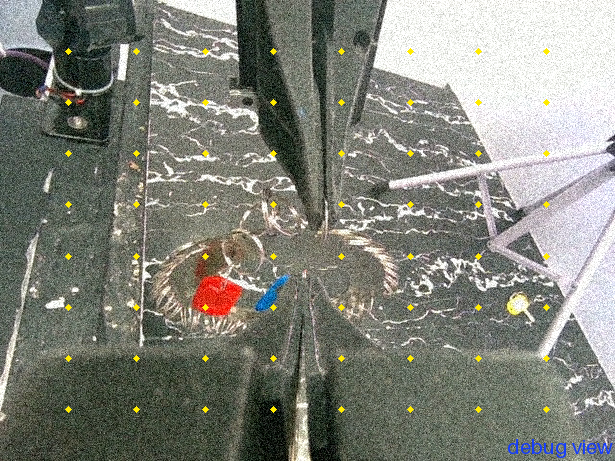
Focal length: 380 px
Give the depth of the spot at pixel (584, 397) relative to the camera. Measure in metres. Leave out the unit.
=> 0.563
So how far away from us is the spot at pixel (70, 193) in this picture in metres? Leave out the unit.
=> 0.409
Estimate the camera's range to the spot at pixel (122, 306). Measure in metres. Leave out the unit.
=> 0.376
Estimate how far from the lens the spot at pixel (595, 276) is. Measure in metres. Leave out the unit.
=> 0.643
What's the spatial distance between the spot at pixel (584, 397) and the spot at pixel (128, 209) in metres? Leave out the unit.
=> 0.697
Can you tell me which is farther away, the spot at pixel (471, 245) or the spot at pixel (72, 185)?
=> spot at pixel (471, 245)
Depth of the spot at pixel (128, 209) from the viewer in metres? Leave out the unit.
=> 0.441
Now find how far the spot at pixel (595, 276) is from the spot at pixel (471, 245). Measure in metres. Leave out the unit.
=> 0.223
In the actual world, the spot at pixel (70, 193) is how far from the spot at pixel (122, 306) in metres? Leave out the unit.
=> 0.142
